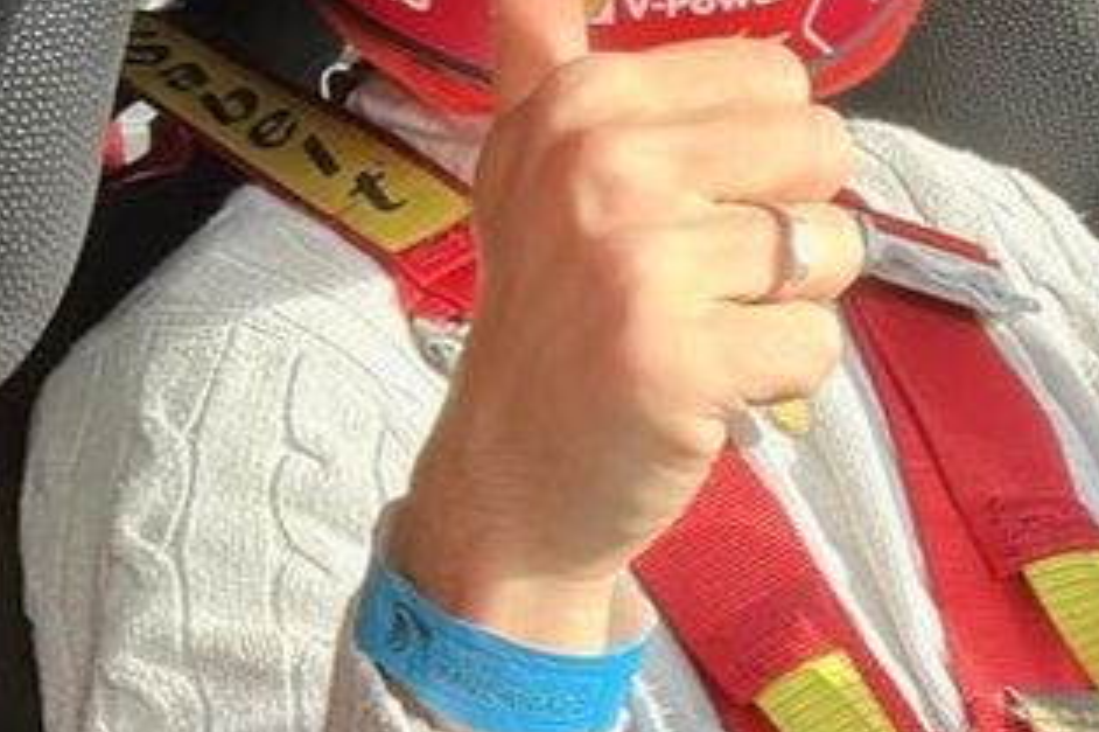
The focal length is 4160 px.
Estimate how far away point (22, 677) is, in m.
1.248
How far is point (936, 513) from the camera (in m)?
1.355
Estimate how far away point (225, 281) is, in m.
1.298
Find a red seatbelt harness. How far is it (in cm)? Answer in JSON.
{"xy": [852, 723], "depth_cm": 125.7}
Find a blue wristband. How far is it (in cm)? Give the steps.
Position in the image: (488, 670)
Edges: (355, 621), (621, 716)
Size in the image = sqrt((621 - 355)**2 + (716 - 621)**2) = 282 px
Actual size ~ 7.1 cm
Depth = focal length * actual size / size in the image = 4160 * 7.1 / 282 = 104.7 cm
